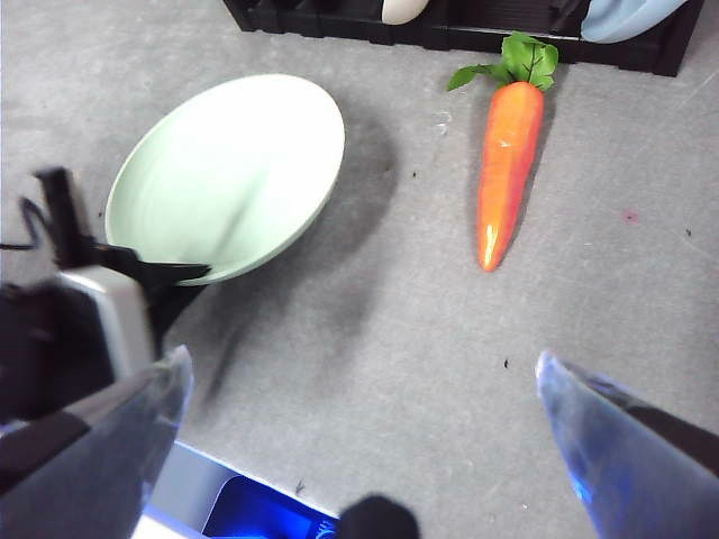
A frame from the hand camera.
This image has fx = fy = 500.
My fingers need to get to the carrot @ (506,168). Left or right, up or down, forward or back, by how much each in centimetres? Use a full sentence.
To touch the carrot @ (506,168), the robot must shift its gripper 9.6 cm to the right, 0.9 cm up and 23.8 cm forward.
